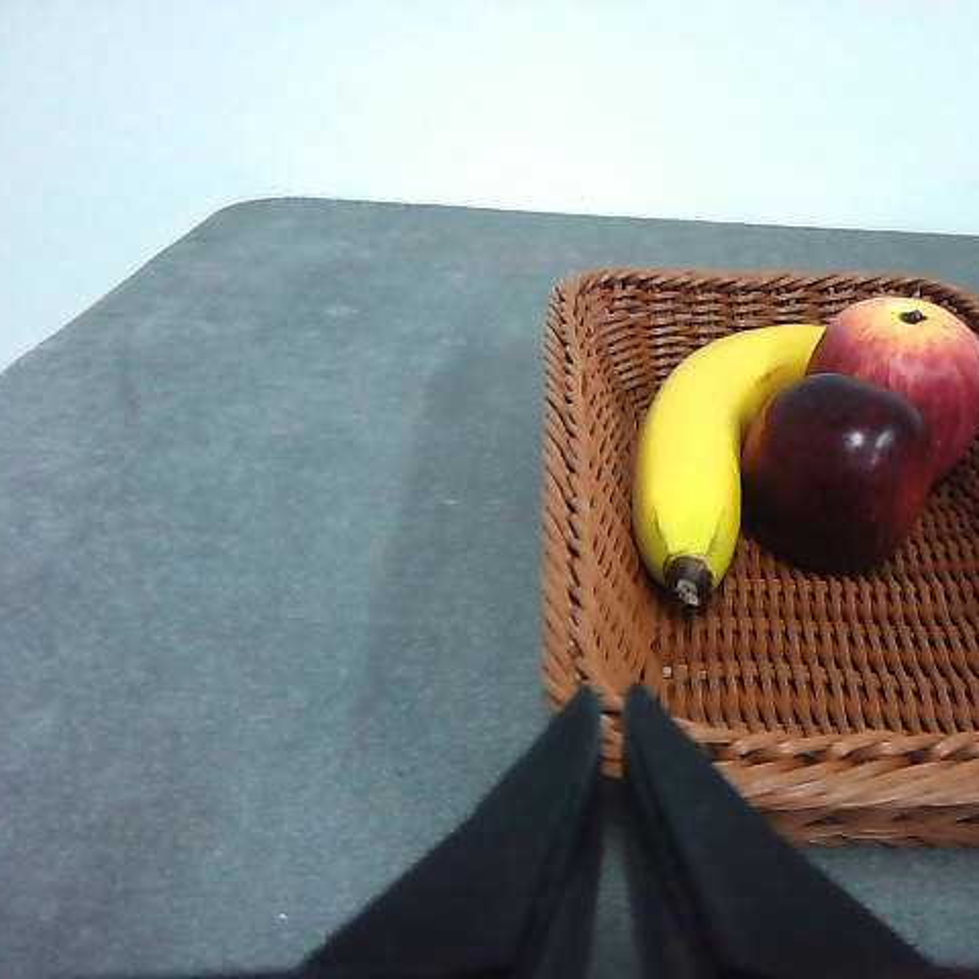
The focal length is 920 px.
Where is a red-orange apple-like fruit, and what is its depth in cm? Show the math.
Position in the image: (835, 447)
Edges: (837, 374), (837, 572)
Size in the image = 572 - 374 = 198 px
Real size ~ 6.7 cm
Distance = focal length * real size / size in the image = 920 * 6.7 / 198 = 31.1 cm
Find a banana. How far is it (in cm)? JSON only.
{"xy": [700, 417], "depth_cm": 33.2}
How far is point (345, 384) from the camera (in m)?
0.45
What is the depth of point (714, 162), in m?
0.68
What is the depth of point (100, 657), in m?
0.29
